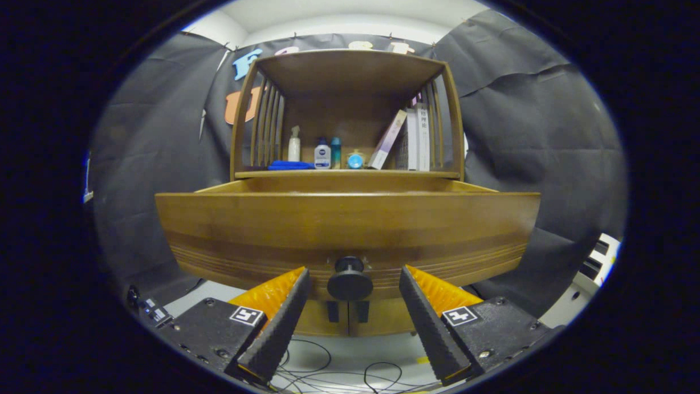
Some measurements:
(1) Who's farther from the camera here, the table at (348, 178) or the drawer at (348, 228)?
1) the table 2) the drawer
Solution: 1
(2) Camera-to-cabinet at (348, 104) range?
1) 69 millimeters 2) 314 millimeters 3) 148 millimeters 4) 667 millimeters
Solution: 4
(3) Can you tell how far pixel (470, 130) is from the camera?
1) 1570 millimeters 2) 844 millimeters 3) 453 millimeters 4) 244 millimeters
Solution: 2
(4) Depth reading at pixel (283, 245)?
1) 145 millimeters 2) 295 millimeters
Solution: 1
(5) At what distance from the camera does pixel (447, 214) appear?
1) 140 millimeters 2) 70 millimeters
Solution: 1
